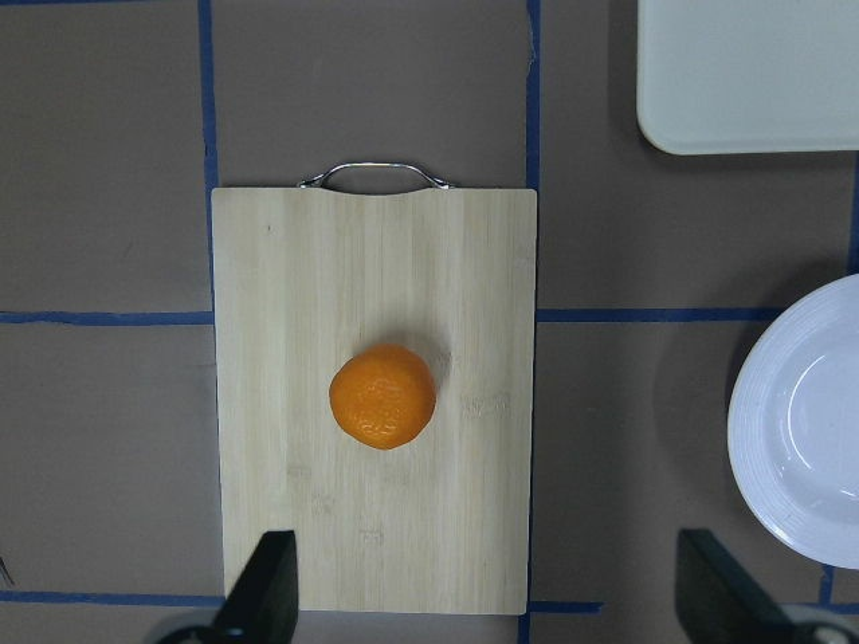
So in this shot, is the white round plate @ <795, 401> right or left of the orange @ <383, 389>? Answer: right
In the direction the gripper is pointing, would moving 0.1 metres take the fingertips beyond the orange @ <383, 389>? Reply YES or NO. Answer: NO
